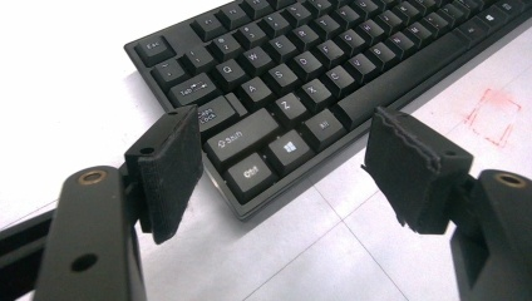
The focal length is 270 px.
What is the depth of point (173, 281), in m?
0.12
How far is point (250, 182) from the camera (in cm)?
12.8
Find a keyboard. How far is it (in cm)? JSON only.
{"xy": [286, 67], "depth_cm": 16.0}
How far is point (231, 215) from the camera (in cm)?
13.8
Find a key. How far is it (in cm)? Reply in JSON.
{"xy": [251, 132], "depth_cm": 14.0}
